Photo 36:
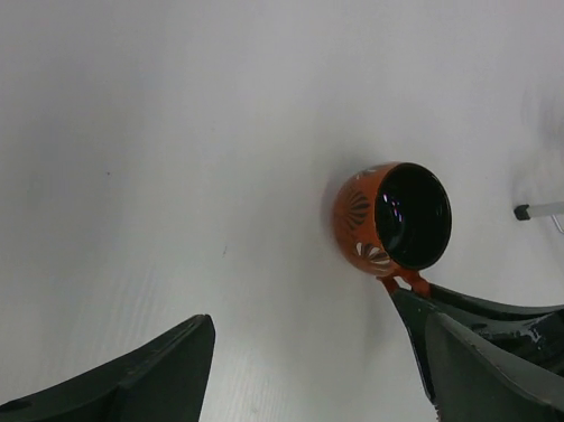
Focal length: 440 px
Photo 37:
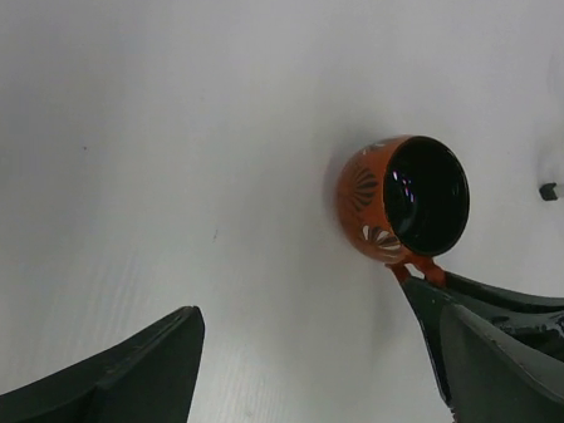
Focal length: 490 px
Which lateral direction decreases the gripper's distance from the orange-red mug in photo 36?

right

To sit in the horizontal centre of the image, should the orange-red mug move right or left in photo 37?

left

